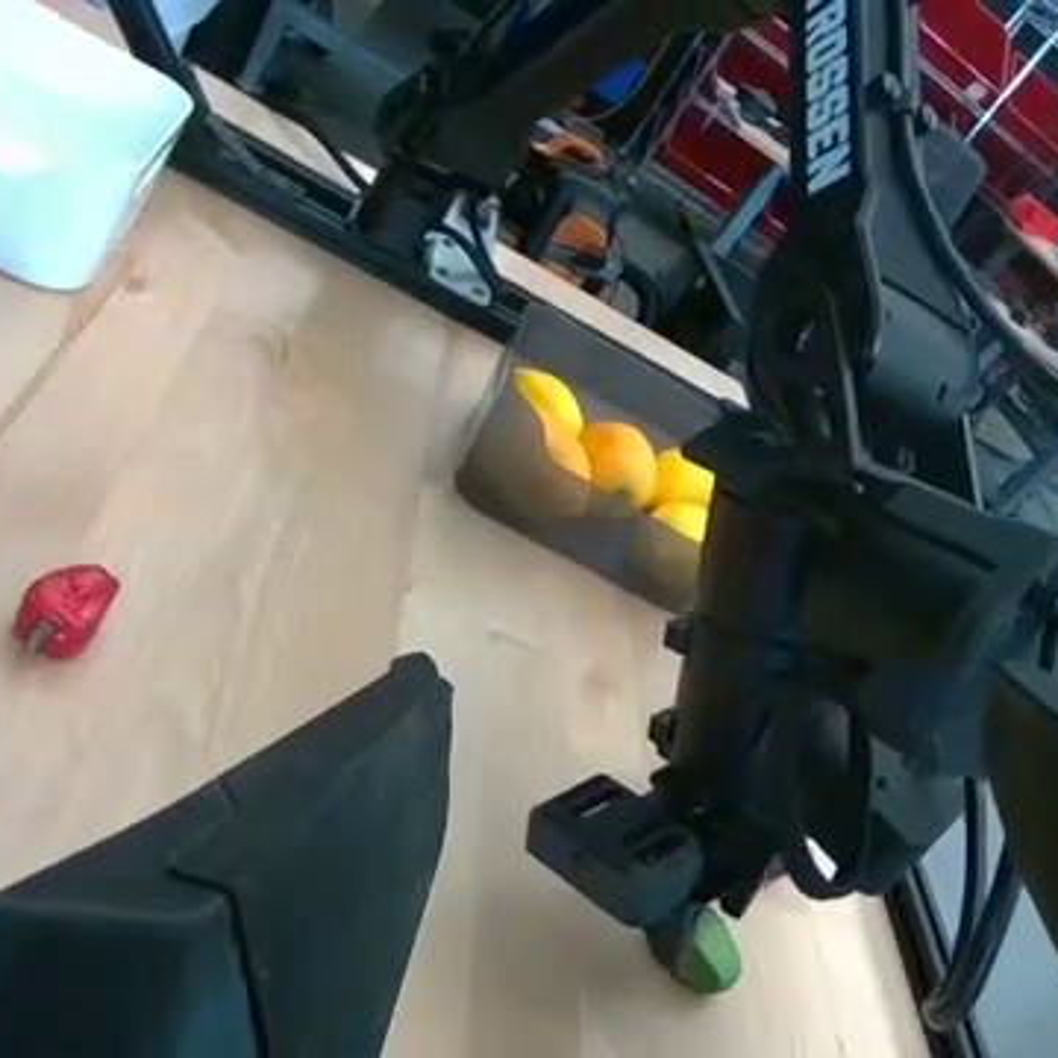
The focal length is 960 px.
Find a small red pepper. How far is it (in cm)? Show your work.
Location: (72, 592)
Edge pixels: (38, 652), (86, 564)
Apparent span = √((86 - 38)² + (652 - 564)²) = 100 px
Real span ≈ 3.5 cm
Distance = focal length × real span / apparent span = 960 × 3.5 / 100 = 33.6 cm
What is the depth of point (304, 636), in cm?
42.5
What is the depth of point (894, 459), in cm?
32.8
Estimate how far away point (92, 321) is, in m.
0.485
